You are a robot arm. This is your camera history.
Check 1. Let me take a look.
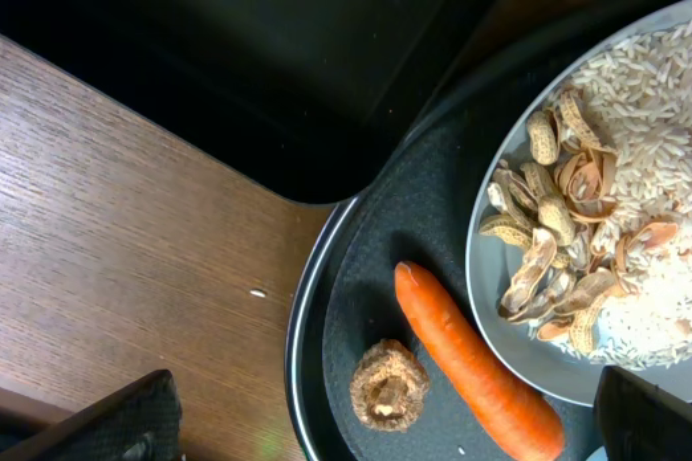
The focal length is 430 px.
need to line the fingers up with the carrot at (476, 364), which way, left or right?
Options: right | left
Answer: right
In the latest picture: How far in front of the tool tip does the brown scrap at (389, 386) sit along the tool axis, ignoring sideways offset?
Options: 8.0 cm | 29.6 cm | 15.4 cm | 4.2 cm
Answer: 8.0 cm
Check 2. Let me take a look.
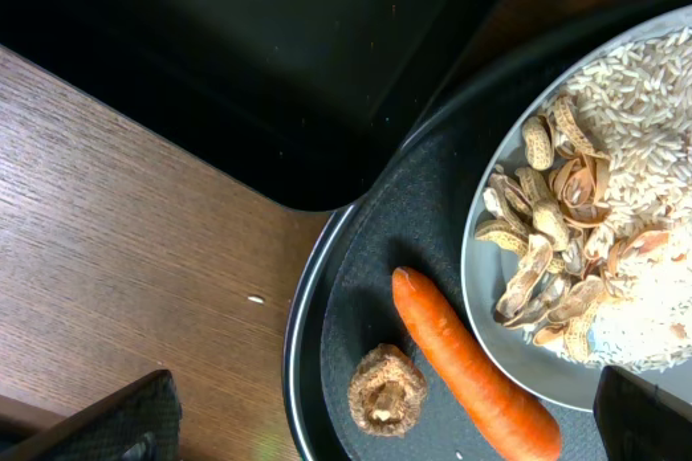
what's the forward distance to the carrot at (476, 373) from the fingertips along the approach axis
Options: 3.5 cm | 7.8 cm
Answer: 7.8 cm
